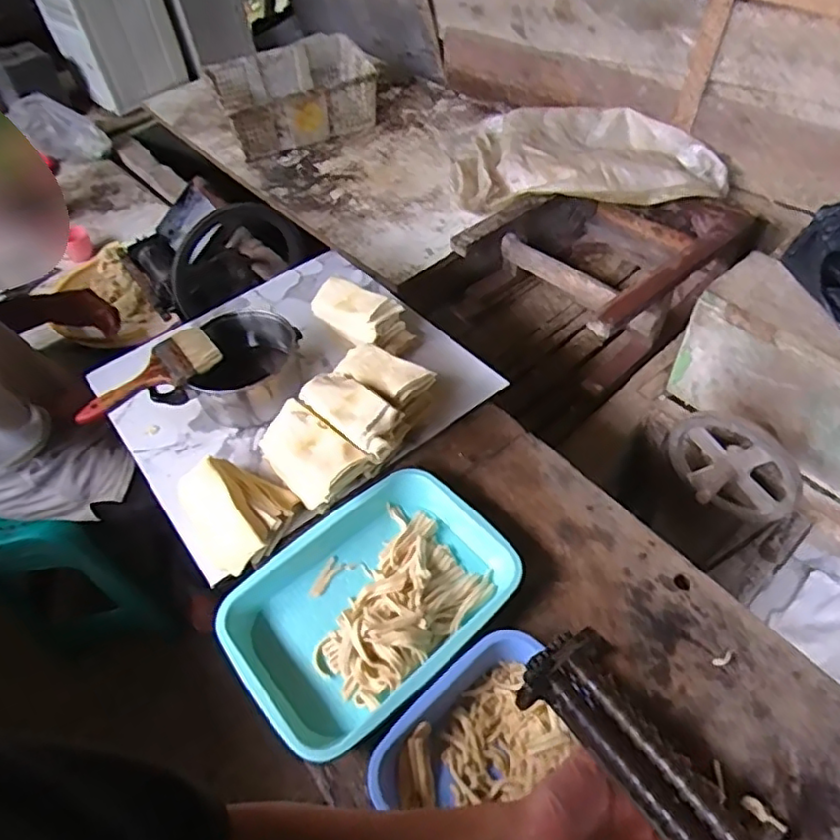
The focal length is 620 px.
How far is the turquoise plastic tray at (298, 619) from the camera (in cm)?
70.4
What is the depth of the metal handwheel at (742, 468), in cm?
93.7
